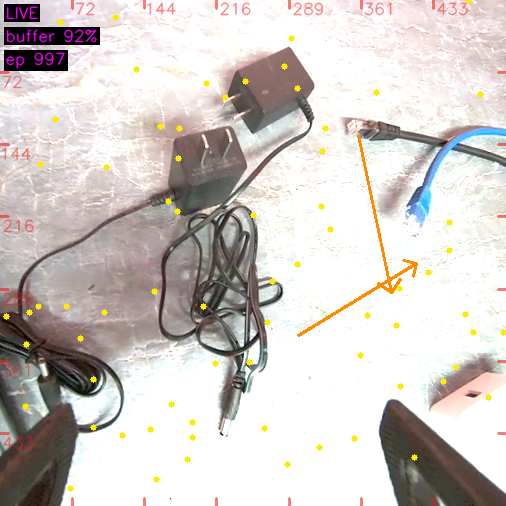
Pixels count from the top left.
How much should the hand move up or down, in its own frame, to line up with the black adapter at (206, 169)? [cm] 4.6 cm up
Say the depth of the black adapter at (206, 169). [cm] 16.4 cm
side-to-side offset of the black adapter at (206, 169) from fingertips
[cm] 0.9 cm to the left
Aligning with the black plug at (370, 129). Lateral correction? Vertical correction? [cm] 11.6 cm to the right, 5.3 cm up
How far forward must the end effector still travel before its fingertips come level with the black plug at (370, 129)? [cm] 19.4 cm
